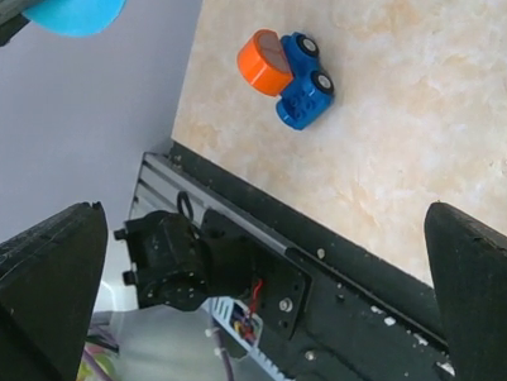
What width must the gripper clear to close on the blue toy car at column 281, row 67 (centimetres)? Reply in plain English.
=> The physical width of the blue toy car at column 281, row 67 comes out to 10.3 centimetres.
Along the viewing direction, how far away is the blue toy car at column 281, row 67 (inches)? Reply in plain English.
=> The camera is separated from the blue toy car at column 281, row 67 by 20.9 inches.
